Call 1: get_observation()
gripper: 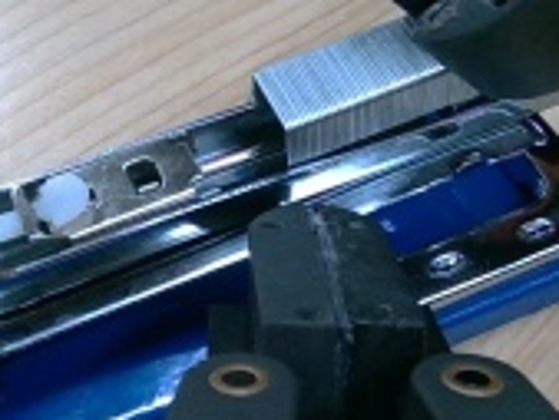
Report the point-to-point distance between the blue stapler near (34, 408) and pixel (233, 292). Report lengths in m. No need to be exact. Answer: approx 0.03 m
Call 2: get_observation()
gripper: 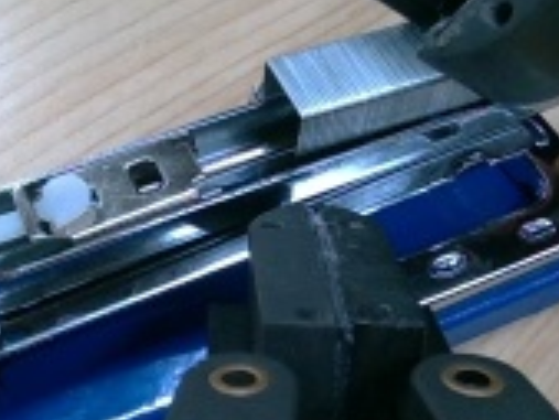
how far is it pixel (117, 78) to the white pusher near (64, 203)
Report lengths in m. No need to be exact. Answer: About 0.07 m.
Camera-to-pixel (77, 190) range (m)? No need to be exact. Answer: The camera is 0.10 m from pixel (77, 190).
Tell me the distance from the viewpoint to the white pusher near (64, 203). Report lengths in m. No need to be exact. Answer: Depth: 0.09 m.
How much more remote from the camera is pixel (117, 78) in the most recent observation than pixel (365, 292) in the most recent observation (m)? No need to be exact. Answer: It's 0.09 m farther away.
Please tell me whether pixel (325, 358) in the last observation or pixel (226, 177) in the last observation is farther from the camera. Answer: It's pixel (226, 177) in the last observation.
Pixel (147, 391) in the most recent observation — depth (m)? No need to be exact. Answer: It's about 0.10 m away.
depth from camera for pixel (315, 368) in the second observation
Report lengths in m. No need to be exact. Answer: Pixel (315, 368) in the second observation sits about 0.06 m away.
